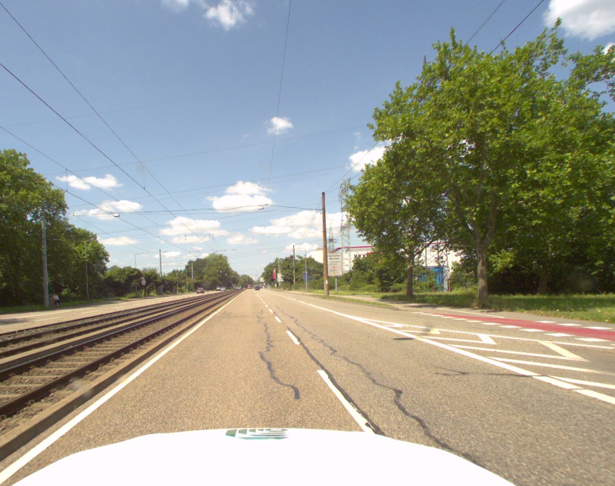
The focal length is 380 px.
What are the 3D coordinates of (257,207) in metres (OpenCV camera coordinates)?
(-4.84, -3.18, 35.64)

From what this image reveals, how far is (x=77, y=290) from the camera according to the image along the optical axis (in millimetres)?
55299

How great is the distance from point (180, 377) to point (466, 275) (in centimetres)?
3902

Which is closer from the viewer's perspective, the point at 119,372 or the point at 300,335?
the point at 119,372

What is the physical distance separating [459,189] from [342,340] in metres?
14.8

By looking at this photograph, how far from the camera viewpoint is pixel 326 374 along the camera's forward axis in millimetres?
6340

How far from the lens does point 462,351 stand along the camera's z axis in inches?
344

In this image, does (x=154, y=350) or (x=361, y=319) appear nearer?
(x=154, y=350)

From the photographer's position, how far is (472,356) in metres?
8.26

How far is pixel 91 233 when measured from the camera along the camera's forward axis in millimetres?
54502

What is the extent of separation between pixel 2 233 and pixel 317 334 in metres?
36.0

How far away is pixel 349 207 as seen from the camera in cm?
3196

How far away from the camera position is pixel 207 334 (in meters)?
11.5

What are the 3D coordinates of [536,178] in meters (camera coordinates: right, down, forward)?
(8.65, -2.35, 16.63)

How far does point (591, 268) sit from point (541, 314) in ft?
75.0

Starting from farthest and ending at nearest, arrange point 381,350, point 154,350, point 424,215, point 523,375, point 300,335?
1. point 424,215
2. point 300,335
3. point 381,350
4. point 154,350
5. point 523,375

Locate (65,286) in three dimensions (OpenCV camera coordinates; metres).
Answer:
(-37.13, 6.39, 53.07)

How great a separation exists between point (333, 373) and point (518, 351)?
4625 millimetres

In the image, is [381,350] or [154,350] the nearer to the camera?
[154,350]

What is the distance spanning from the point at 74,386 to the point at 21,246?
40.7 metres

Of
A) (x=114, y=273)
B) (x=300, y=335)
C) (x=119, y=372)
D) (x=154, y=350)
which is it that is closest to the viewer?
(x=119, y=372)

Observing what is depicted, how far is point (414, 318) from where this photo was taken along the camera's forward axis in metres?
17.1

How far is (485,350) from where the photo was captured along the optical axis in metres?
8.92
